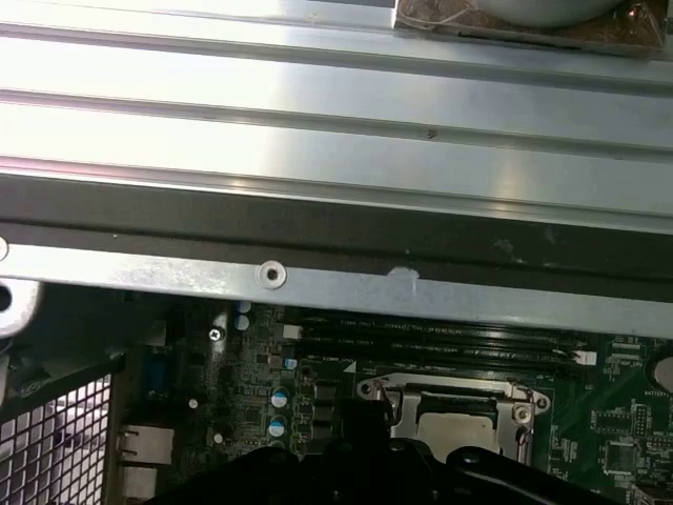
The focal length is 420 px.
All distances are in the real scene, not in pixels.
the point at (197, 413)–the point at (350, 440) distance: 131 mm
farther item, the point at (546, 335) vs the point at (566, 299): the point at (546, 335)
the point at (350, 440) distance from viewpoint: 119 mm
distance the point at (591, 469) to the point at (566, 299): 205 mm
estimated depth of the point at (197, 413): 220 mm
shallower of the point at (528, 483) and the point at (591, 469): the point at (528, 483)
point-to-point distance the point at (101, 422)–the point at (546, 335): 218 mm
